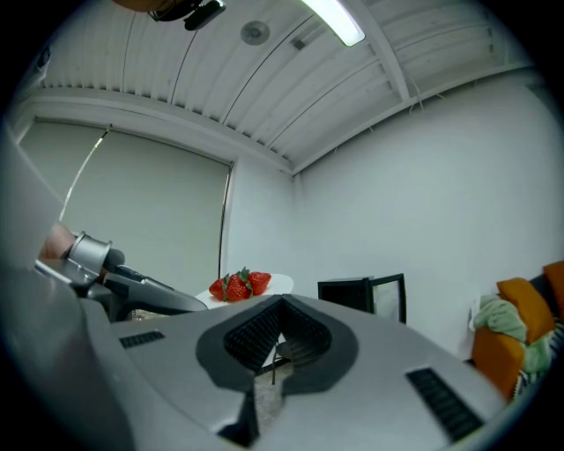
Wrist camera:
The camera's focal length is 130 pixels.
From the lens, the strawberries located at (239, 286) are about 0.17 m away.
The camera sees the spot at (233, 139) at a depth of 1.42 m.
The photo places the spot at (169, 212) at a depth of 1.05 m.
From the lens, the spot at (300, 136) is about 1.67 m away.
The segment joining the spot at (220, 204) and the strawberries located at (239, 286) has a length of 1.47 m.
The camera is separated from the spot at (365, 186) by 1.35 m.
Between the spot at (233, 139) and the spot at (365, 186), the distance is 1.67 m.
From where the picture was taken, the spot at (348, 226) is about 1.41 m away.
